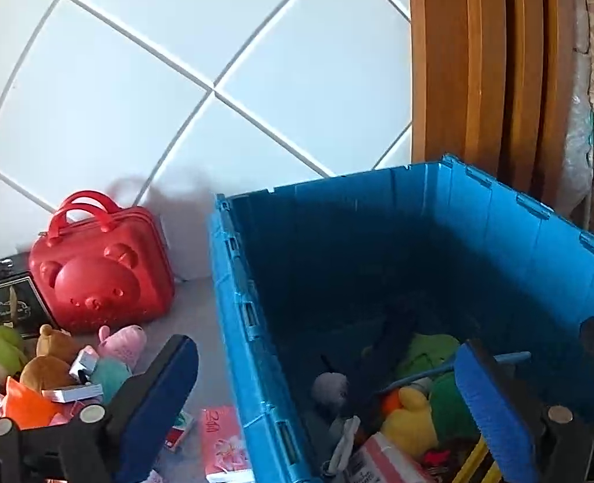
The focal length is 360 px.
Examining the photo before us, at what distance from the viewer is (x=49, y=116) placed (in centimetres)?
58.5

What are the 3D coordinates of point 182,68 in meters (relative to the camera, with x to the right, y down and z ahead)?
(-0.232, -0.340, 0.626)

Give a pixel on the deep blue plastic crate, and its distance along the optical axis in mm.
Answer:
(254, 350), 240 mm

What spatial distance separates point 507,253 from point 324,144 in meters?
0.470

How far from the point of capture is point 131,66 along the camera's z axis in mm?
595

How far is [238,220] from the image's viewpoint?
0.520 m

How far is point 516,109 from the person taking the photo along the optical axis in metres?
0.692

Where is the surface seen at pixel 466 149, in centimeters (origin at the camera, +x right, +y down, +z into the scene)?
(38.6, -21.4, 73.9)

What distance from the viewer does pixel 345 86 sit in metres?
0.724

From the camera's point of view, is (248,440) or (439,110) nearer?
(248,440)

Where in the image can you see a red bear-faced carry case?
[104,265]

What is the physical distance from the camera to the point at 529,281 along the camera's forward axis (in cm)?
40.5

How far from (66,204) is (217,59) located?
40.5cm

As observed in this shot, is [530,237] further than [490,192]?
No

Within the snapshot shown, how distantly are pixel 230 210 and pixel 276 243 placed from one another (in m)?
0.112

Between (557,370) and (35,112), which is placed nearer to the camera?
(557,370)

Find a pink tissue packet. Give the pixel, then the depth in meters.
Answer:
(223, 444), 0.415 meters

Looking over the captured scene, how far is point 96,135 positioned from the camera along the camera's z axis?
2.088 ft

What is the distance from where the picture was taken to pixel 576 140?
2.496ft

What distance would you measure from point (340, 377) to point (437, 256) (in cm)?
28.5
